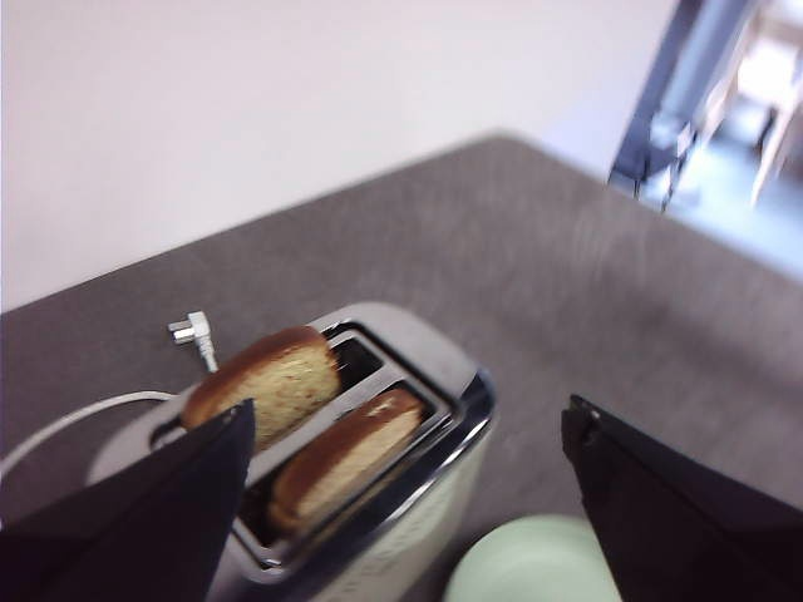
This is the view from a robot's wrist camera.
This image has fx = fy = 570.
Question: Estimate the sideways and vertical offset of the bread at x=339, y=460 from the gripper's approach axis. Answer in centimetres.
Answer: Left: 4.2 centimetres, down: 13.1 centimetres.

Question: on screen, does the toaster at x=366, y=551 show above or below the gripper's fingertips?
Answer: Below.

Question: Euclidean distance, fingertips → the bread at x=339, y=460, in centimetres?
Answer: 21.3 centimetres.

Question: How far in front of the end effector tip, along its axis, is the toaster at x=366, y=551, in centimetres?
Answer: 13.3 centimetres.

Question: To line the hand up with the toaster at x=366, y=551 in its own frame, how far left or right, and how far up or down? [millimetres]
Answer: Left: 24 millimetres, down: 169 millimetres.

